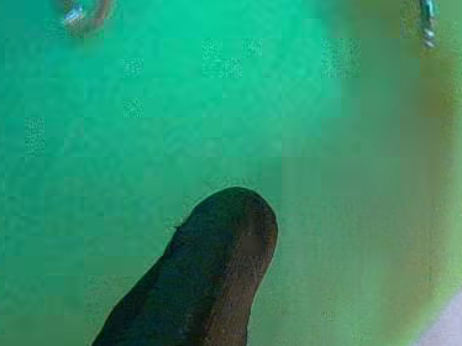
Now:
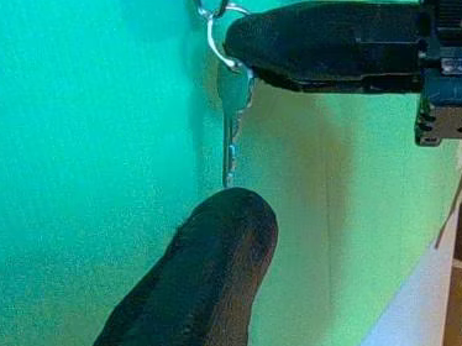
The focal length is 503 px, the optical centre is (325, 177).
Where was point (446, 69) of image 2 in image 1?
moved
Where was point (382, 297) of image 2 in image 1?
out of view
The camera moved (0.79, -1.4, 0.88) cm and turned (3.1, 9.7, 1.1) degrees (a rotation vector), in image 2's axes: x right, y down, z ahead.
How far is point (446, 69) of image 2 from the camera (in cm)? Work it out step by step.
Match in image 1: it moved, so can't triangulate
Depth by eye: about 15.4 cm
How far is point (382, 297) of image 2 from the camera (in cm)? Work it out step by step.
Match in image 1: out of view, so can't triangulate
Depth by eye: about 44.1 cm
